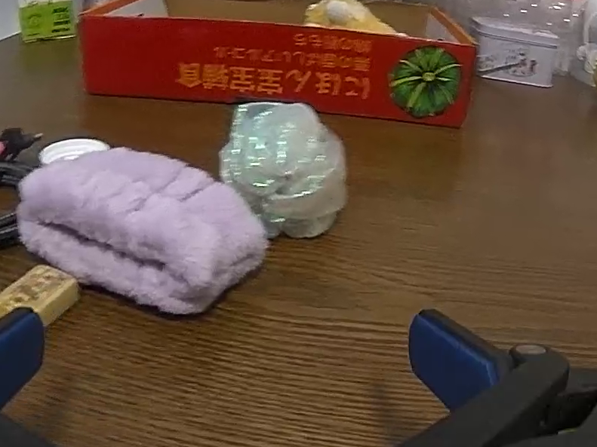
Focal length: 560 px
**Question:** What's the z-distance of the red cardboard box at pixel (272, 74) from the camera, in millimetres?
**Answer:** Close to 448 mm.

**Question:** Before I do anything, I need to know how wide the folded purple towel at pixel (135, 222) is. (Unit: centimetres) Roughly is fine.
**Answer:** It's about 6 cm across.

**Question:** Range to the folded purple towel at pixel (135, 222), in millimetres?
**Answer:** That's 211 mm.

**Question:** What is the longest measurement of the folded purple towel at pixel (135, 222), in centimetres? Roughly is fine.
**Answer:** Around 11 cm, longest side.

